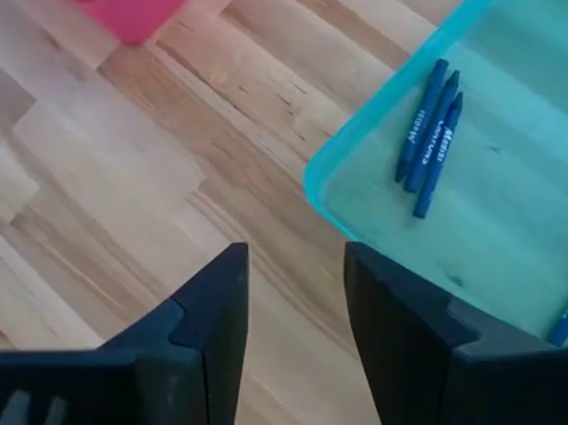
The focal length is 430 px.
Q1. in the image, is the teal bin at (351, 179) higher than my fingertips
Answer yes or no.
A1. Yes

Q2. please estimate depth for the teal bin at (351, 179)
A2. 29.0 centimeters

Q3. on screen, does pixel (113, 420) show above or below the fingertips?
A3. Below

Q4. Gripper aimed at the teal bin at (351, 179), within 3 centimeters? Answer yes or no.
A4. No

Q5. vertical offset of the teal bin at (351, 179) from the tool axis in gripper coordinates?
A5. 4.2 centimeters down

